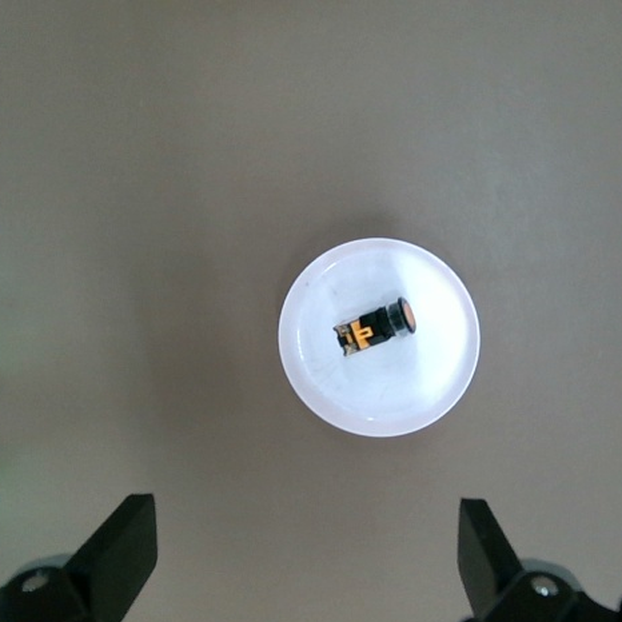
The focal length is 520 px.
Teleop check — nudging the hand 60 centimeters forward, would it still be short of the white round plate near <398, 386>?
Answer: no
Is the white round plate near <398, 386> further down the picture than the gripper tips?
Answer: No.
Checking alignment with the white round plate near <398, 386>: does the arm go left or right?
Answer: In the photo, the white round plate near <398, 386> is found to the right of the gripper.
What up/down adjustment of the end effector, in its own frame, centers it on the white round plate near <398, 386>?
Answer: In the tool frame, the vertical correction needed to align with the white round plate near <398, 386> is 3.9 centimeters down.
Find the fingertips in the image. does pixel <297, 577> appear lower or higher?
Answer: In the image, pixel <297, 577> appears lower than the fingertips.
